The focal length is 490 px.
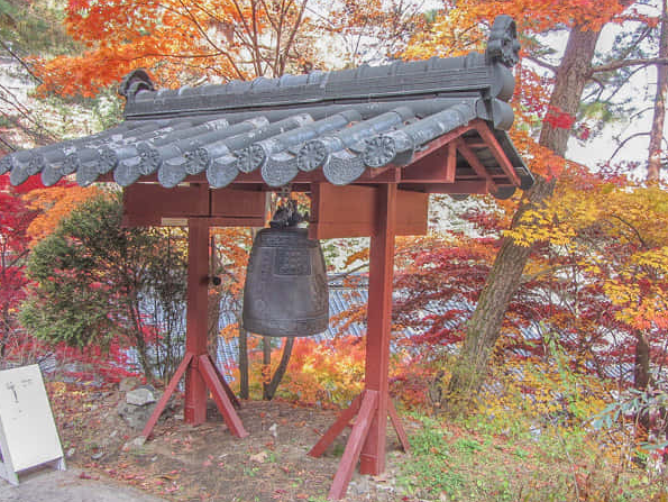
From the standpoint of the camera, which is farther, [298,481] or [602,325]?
[602,325]

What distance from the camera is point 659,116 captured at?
9.38m

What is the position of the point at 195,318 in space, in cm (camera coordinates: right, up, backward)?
(-124, -60, -445)

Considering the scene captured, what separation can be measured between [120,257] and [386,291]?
11.4ft

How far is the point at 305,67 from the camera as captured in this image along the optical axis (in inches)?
284

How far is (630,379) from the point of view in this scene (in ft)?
26.6

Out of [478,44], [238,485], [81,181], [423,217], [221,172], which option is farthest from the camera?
[478,44]

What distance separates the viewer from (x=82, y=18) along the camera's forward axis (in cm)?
556

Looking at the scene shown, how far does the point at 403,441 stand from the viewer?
3.95m

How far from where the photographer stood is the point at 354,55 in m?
7.61

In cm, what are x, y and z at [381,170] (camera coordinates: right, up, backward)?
(20, 35, -212)

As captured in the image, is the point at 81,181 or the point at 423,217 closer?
the point at 81,181

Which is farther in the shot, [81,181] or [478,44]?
[478,44]

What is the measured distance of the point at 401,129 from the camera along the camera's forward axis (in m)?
2.23

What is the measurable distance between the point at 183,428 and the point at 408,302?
12.9 feet

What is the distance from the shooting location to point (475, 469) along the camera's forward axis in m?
3.75

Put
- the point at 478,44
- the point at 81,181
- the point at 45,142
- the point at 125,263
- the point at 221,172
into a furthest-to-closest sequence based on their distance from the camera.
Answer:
the point at 45,142
the point at 478,44
the point at 125,263
the point at 81,181
the point at 221,172

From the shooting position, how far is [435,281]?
7396 mm

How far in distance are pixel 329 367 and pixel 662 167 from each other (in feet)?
23.6

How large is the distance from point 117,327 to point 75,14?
346 centimetres

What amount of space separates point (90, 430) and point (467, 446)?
3.45 metres

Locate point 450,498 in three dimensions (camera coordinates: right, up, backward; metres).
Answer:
(0.80, -1.70, -3.36)

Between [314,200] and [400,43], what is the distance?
552cm
